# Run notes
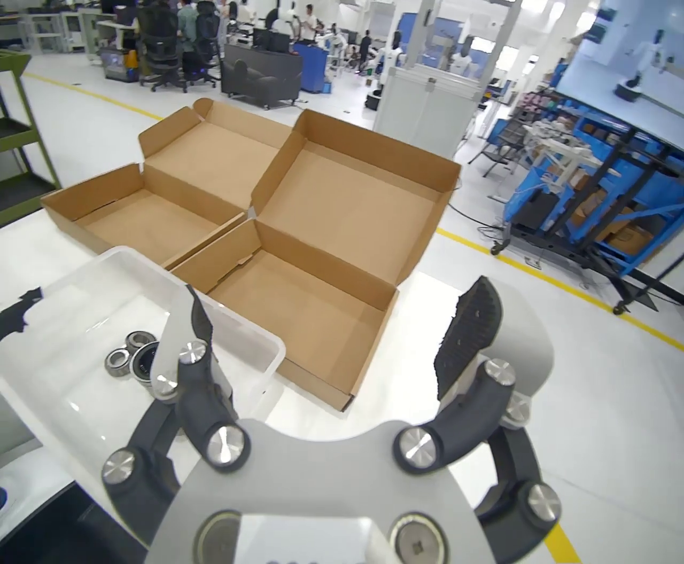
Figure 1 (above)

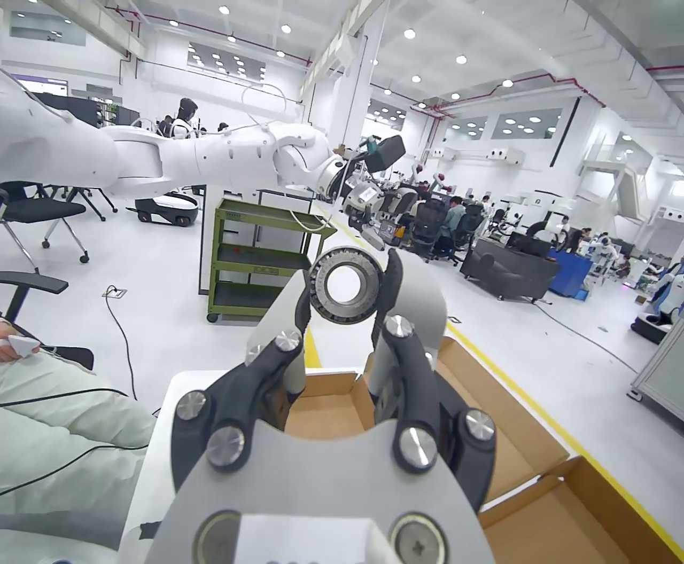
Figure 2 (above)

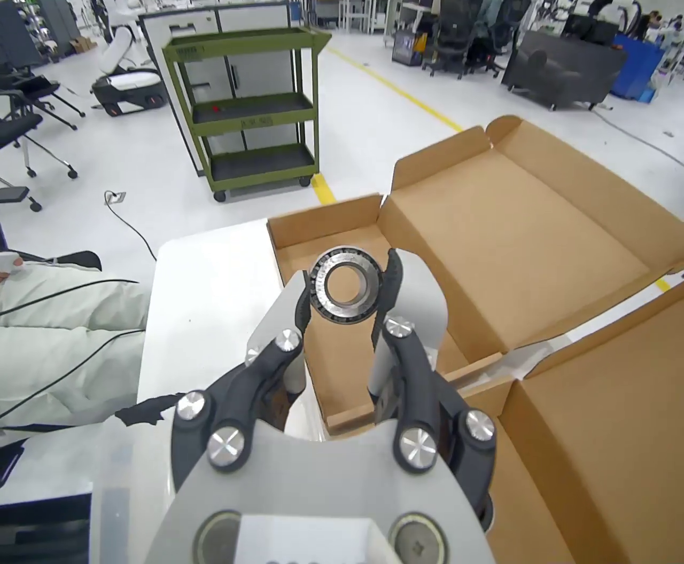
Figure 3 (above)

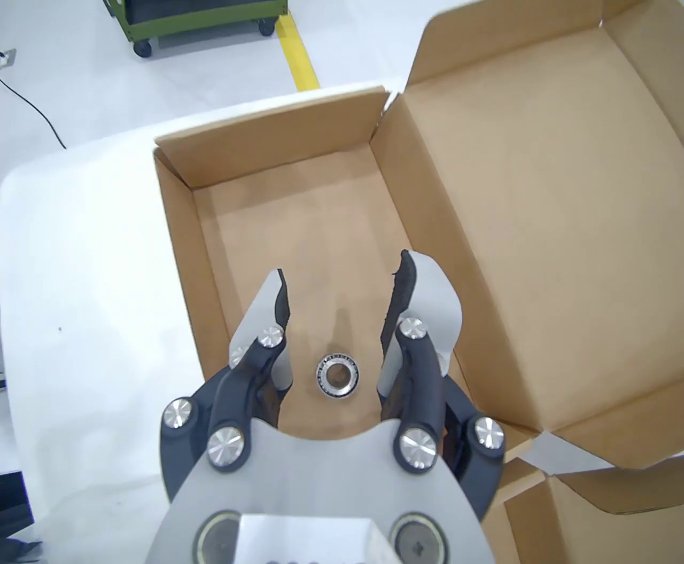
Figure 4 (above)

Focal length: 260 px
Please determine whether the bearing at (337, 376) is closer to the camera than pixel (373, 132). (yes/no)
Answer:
Yes
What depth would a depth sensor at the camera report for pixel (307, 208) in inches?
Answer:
Approx. 10.3 inches
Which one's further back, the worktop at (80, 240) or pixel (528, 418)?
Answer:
The worktop at (80, 240)
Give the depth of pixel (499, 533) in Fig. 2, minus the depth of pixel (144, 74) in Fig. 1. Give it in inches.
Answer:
-88.7 inches
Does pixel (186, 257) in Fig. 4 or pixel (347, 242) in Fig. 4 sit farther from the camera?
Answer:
Pixel (347, 242) in Fig. 4
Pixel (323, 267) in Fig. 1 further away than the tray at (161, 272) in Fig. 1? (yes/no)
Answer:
Yes
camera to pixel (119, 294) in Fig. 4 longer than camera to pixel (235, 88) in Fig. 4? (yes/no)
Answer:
No
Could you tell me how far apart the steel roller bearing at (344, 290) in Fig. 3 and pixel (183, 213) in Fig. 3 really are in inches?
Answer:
Approx. 55.5 inches
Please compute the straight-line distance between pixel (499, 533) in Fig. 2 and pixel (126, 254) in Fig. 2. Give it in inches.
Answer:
Approx. 109.8 inches
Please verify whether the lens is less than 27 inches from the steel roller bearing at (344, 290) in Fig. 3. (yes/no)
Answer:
Yes
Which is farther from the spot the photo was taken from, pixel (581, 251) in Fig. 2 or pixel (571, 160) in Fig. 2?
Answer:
Pixel (571, 160) in Fig. 2
